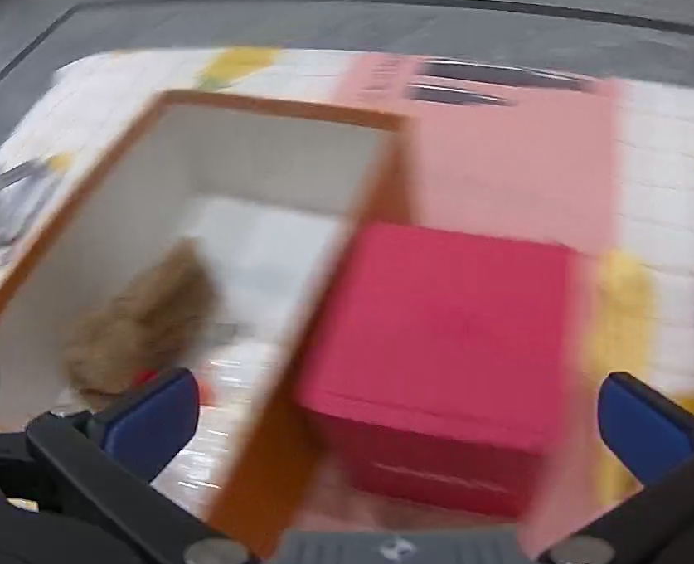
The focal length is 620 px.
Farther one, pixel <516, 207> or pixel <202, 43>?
Pixel <202, 43>
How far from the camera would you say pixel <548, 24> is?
1.367 meters
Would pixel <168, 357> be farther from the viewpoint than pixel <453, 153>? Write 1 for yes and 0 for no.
0
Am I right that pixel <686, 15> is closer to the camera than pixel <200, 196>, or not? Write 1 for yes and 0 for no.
0
